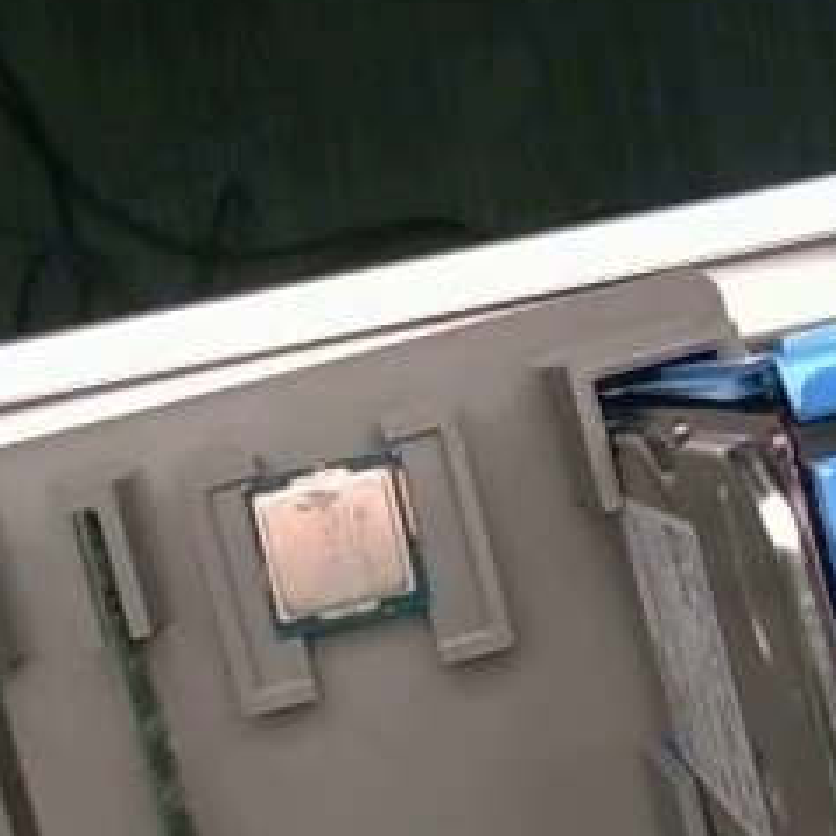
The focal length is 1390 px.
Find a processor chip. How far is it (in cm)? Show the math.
Position in the image: (334, 526)
Opposite edges: (321, 471), (355, 621)
Span in the image = √((355 − 321)² + (621 − 471)²) = 154 px
Real span ≈ 3.6 cm
Distance from the camera = focal length × real span ÷ span in the image = 1390 × 3.6 ÷ 154 = 32.5 cm
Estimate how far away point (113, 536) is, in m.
0.306
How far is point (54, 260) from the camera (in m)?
1.151
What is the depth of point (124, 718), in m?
0.328
